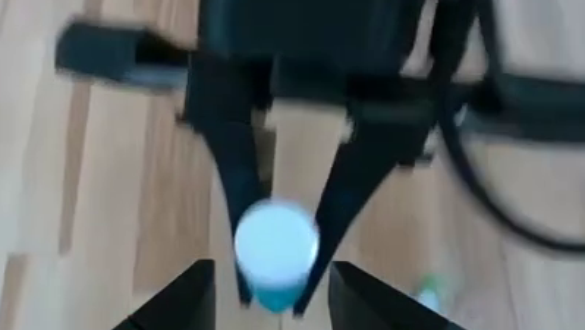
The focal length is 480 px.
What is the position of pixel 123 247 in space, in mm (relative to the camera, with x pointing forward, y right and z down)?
(283, -105, 51)

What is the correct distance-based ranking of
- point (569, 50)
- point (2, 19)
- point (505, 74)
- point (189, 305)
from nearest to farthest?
point (189, 305)
point (505, 74)
point (569, 50)
point (2, 19)

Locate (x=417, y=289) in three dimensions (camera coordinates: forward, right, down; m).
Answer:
(0.267, 0.067, 0.068)

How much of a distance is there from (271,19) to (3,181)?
28.1cm

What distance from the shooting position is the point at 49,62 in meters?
0.339

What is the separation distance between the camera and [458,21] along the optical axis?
0.121m

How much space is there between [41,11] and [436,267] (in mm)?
339

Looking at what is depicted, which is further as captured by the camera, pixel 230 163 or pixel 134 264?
pixel 134 264

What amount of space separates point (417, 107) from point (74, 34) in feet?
0.387

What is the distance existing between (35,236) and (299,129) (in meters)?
0.184

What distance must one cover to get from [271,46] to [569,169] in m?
0.244

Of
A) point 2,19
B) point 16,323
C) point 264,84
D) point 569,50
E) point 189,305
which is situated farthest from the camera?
point 2,19

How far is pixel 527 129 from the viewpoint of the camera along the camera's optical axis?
0.149 meters

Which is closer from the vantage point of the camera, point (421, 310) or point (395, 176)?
point (421, 310)

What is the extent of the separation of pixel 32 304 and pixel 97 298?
4.3 cm

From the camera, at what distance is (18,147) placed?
313 mm

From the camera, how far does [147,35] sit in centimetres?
16.4

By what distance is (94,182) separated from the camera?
30.1 centimetres

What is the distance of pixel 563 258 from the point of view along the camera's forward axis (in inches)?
10.63

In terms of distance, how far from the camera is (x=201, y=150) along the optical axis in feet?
1.003

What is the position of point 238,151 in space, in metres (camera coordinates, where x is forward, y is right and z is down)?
(0.165, -0.019, -0.004)

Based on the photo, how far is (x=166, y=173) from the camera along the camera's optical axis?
0.301 metres

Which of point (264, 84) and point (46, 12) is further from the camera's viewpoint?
point (46, 12)
